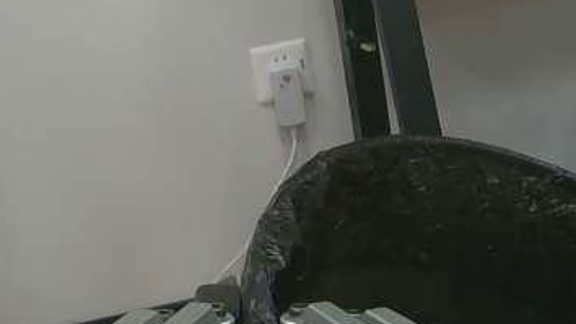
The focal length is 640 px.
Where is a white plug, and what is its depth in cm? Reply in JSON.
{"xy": [285, 75], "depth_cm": 93.6}
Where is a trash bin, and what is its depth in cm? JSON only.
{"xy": [484, 241], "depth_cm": 28.8}
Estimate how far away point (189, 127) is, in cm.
97.8
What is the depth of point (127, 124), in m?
0.97
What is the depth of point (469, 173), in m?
0.28
